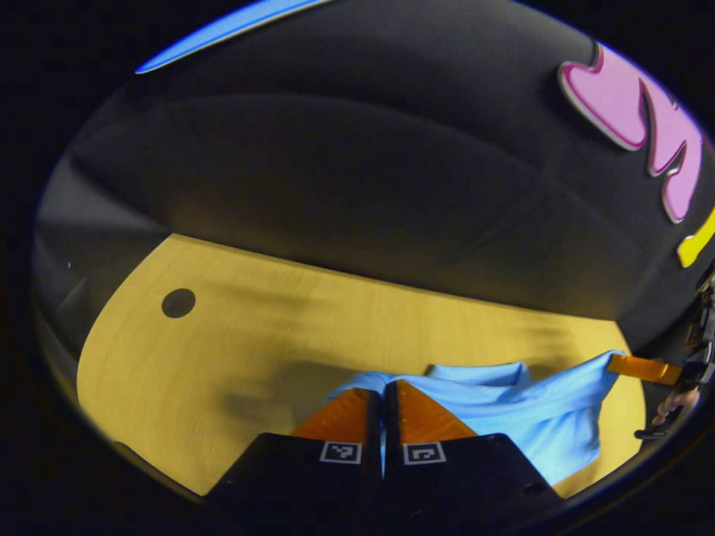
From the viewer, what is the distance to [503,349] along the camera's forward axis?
0.285 metres

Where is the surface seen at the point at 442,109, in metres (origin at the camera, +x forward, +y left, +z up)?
(0.127, -0.054, 0.129)

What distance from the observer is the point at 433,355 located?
0.896 ft

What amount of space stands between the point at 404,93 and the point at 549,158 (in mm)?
133

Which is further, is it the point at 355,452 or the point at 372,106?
the point at 372,106

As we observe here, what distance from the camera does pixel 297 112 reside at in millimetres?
145

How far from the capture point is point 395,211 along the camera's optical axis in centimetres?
22.4

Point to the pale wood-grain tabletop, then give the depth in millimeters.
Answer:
[268, 350], 251 millimeters

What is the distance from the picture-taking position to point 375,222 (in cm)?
24.4

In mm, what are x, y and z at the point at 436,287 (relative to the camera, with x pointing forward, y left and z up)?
(340, -115, -33)

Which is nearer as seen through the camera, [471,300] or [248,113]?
[248,113]

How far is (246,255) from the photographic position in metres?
0.366

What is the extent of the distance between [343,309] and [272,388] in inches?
5.94

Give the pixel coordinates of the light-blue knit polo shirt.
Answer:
(544, 417)

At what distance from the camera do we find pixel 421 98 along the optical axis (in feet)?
0.404

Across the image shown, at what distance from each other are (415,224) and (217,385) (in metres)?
0.292

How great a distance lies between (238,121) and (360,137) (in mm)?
112

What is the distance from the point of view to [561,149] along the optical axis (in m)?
0.119

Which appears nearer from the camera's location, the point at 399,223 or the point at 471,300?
the point at 399,223
